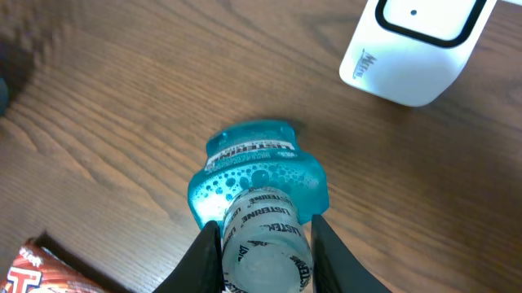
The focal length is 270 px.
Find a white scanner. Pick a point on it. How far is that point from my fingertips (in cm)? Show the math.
Where the fingertips would meet: at (258, 242), depth ~ 9.5 cm
White scanner: at (416, 41), depth ~ 20.3 cm
Ahead = object depth - fingertip depth = 20.3 - 9.5 = 10.8 cm
Right of the fingertips ~ 12.3 cm
Down from the fingertips ~ -11.6 cm
Distance = sqrt(ahead**2 + right**2 + down**2) = sqrt(10.8**2 + 12.3**2 + (-11.6)**2) = 20.1 cm
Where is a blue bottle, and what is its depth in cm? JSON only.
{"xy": [257, 176], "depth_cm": 11.6}
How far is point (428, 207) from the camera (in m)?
0.236
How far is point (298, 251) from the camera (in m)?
0.073
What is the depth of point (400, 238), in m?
0.231
